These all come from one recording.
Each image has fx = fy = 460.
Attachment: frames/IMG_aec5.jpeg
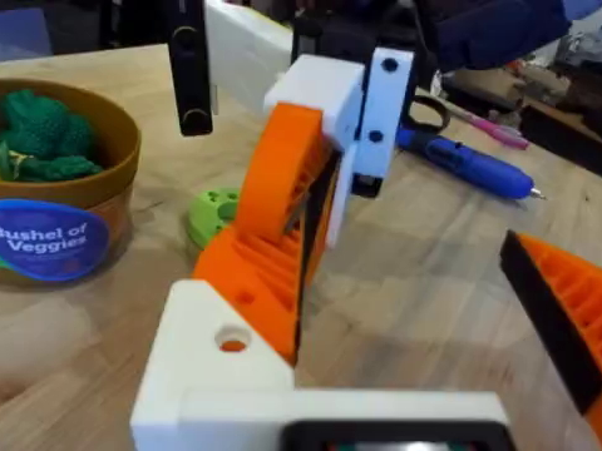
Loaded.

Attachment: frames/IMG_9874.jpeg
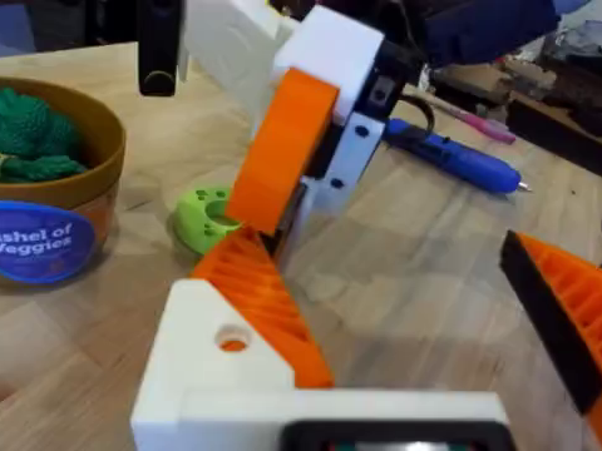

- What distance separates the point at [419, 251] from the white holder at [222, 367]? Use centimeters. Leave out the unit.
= 42.8
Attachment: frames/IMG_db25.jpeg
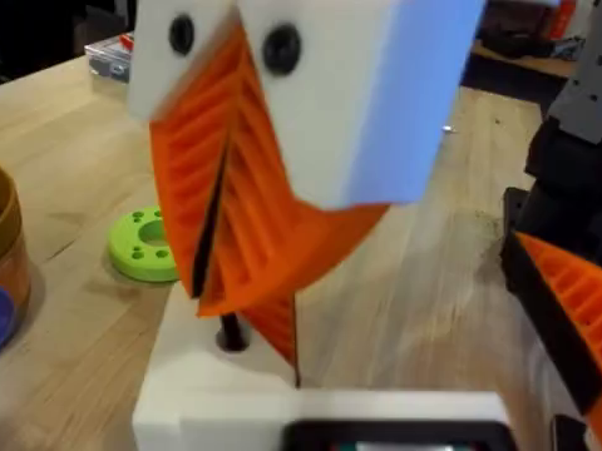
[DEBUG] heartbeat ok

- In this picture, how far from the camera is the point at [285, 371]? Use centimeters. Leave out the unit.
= 10.0
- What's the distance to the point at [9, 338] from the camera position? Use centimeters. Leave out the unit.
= 31.6
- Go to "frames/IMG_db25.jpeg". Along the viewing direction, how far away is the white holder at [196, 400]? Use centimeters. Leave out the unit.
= 8.9
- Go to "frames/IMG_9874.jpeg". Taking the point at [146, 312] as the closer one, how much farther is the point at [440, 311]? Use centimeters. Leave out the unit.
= 9.8
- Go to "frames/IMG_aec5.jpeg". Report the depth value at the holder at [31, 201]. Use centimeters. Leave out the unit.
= 26.0
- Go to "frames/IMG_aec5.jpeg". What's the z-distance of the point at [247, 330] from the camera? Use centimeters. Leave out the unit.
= 10.7
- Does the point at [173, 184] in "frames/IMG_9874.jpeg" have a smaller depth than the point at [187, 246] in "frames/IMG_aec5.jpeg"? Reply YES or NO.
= NO
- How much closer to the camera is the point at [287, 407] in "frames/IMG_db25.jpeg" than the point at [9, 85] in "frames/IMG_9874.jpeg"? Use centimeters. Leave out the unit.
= 25.1
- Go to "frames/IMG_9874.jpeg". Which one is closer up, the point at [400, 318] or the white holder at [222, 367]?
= white holder at [222, 367]
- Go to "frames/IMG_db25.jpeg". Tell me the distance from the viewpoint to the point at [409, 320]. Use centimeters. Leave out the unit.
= 38.3
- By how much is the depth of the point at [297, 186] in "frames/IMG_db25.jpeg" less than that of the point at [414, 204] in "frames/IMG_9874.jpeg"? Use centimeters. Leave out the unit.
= 46.7
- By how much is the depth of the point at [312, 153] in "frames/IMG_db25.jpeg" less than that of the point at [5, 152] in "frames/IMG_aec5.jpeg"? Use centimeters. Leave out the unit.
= 17.6
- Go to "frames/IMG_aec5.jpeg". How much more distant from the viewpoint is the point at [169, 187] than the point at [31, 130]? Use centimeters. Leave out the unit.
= 13.6
